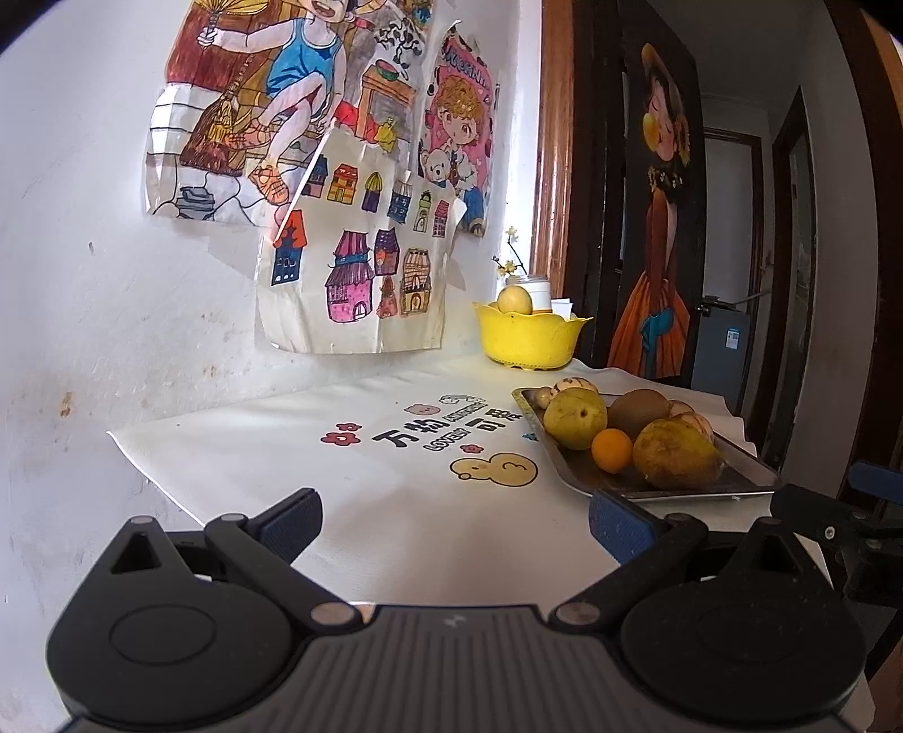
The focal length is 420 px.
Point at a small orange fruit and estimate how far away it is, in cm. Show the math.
Location: (613, 449)
Edge pixels: (611, 428), (611, 473)
Apparent span = 473 - 428 = 45 px
Actual span ≈ 3.4 cm
Depth = focal length · actual span / apparent span = 420 · 3.4 / 45 = 31.7 cm
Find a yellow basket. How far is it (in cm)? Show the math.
Location: (540, 339)
Edge pixels: (480, 332), (575, 346)
Apparent span = √((575 - 480)² + (346 - 332)²) = 96 px
Actual span ≈ 16.6 cm
Depth = focal length · actual span / apparent span = 420 · 16.6 / 96 = 72.6 cm
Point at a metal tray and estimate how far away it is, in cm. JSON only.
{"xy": [748, 477], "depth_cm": 29.0}
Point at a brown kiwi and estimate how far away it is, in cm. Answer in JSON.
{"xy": [638, 408], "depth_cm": 35.6}
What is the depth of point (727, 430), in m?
0.430
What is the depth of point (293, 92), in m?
0.328
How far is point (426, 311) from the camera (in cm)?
63.8
